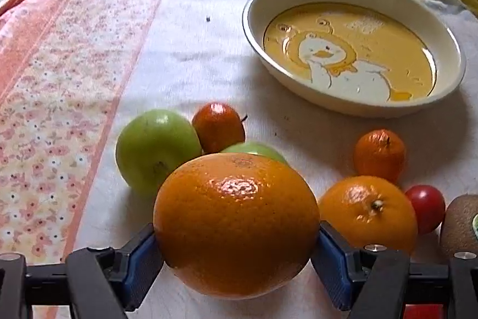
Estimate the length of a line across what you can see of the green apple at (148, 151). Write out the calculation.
Actual size ≈ 5.2 cm
Endpoints: (122, 175), (186, 119)
Apparent size = √((186 − 122)² + (175 − 119)²) = 85 px
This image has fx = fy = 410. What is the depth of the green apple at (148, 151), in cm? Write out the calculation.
Depth = focal length × actual size / apparent size = 410 × 5.2 / 85 = 25.1 cm
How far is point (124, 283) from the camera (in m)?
0.10
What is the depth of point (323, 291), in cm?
22.0
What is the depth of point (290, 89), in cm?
30.8
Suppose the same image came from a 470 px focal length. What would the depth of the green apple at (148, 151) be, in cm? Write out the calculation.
Depth = focal length × actual size / apparent size = 470 × 5.2 / 85 = 28.8 cm
